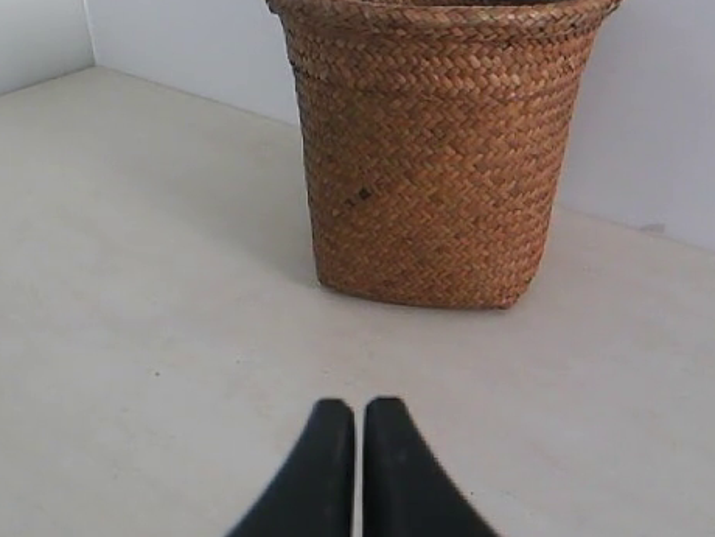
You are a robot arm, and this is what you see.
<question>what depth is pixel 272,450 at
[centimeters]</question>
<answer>About 48.4 cm.</answer>
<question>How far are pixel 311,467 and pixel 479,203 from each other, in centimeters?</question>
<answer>Around 46.3 cm, point to point.</answer>
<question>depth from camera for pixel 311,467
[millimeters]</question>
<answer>It's 94 mm away.</answer>
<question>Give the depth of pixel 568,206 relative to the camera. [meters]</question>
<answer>0.749 m or so.</answer>
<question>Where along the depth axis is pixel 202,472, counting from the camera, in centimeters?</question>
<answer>Pixel 202,472 sits about 47.0 cm away.</answer>
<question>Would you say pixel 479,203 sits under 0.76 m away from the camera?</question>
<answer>yes</answer>
